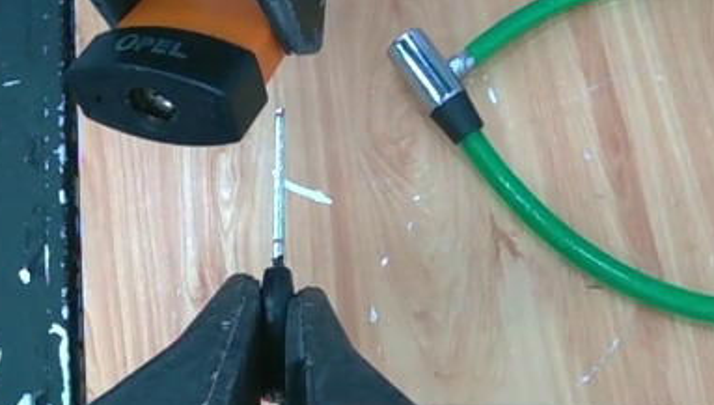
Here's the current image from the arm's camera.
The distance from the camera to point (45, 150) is forty centimetres.
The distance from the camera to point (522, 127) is forty centimetres.
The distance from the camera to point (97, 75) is eighteen centimetres.
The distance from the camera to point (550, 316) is thirty-seven centimetres.
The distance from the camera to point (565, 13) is forty-two centimetres.
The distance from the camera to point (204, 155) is forty centimetres.
